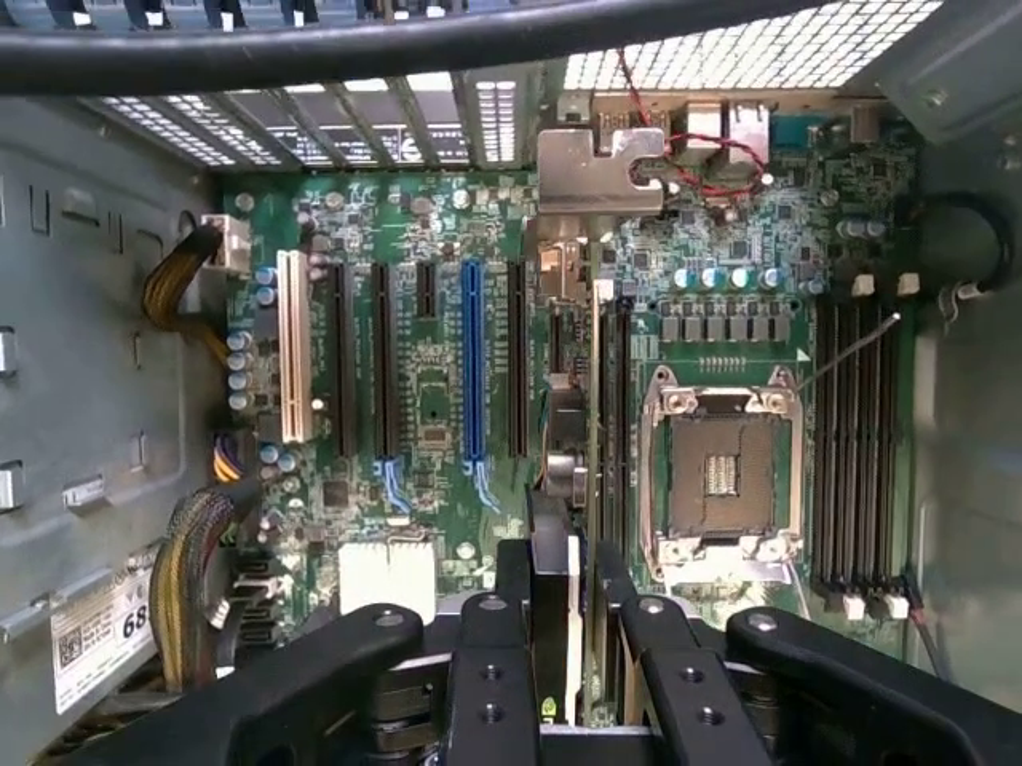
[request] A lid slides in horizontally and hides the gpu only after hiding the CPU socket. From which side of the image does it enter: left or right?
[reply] right
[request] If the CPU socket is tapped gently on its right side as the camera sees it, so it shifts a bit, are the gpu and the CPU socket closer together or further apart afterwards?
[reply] closer together
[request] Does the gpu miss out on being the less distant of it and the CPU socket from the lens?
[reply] no
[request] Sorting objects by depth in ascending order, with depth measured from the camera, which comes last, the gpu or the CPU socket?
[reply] the CPU socket
